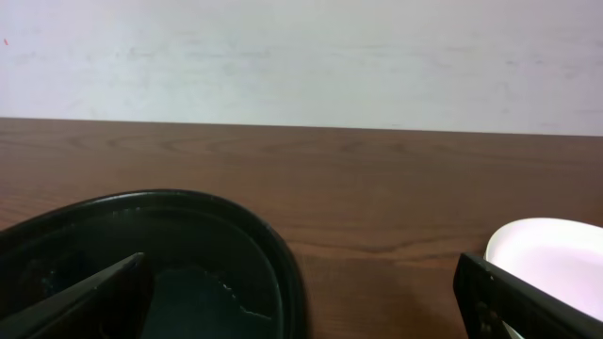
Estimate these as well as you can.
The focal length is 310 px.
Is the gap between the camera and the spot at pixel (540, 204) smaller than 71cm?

Yes

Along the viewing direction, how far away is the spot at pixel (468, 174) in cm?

Roughly 46.2cm.

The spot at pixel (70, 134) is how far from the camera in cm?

The camera is 61.3cm from the spot at pixel (70, 134).

